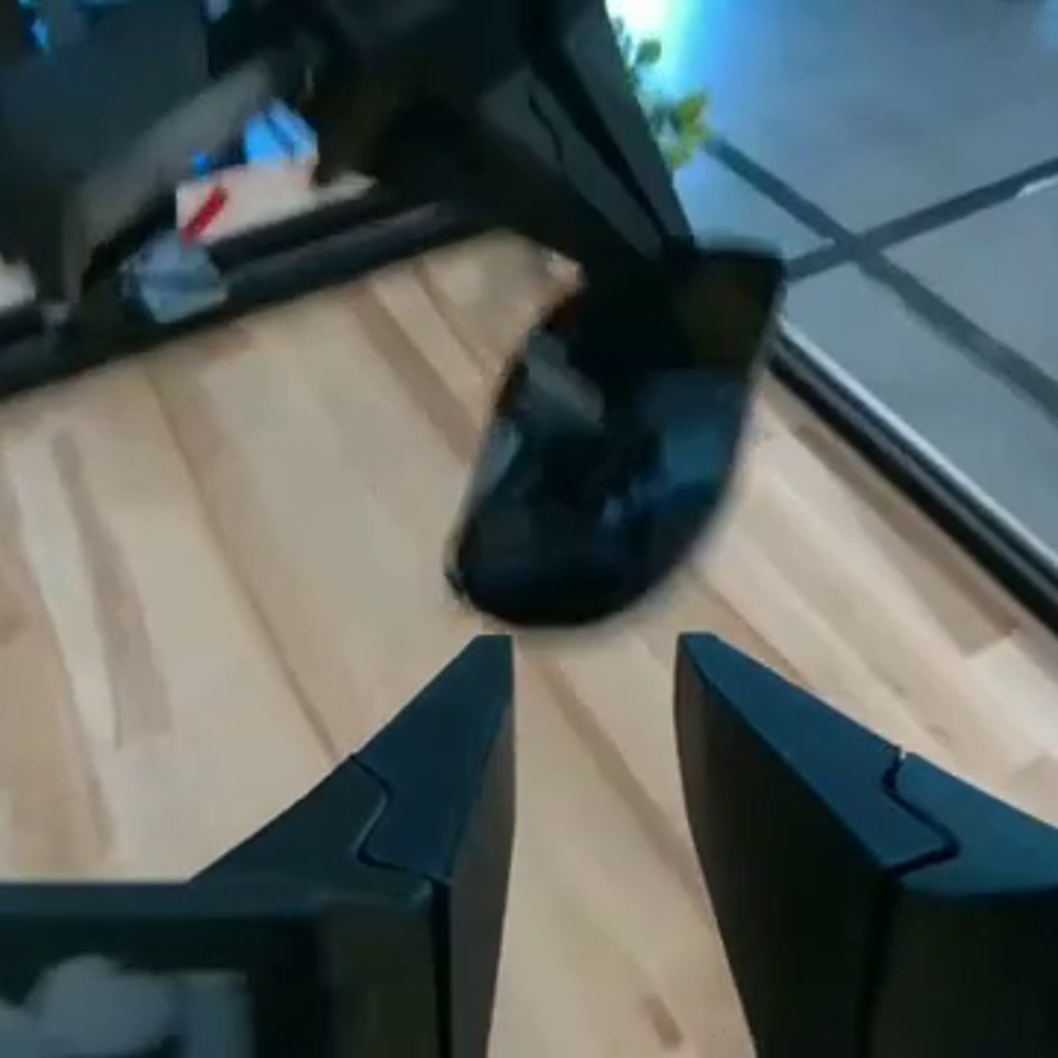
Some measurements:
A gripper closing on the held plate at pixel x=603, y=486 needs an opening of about 2.3 inches.
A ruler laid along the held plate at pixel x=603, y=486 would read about 3.5 inches.
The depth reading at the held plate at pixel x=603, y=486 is 8.7 inches.
